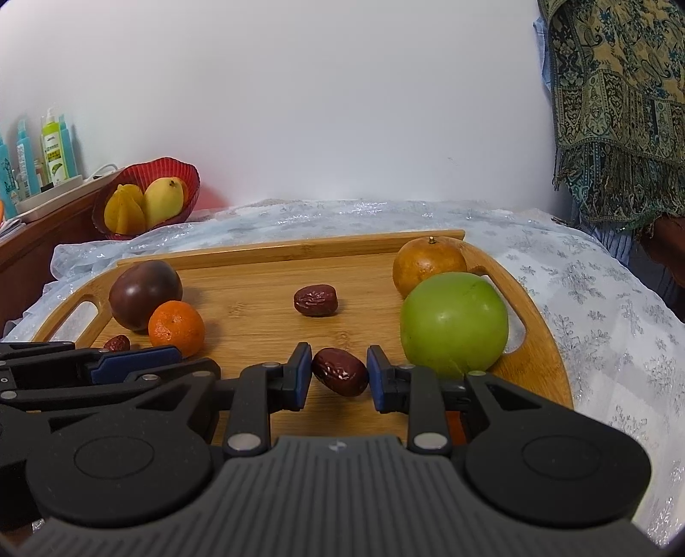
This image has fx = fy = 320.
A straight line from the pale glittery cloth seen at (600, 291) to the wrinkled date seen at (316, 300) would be 27.6 cm long.
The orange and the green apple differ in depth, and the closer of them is the green apple.
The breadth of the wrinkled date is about 3.1 cm.
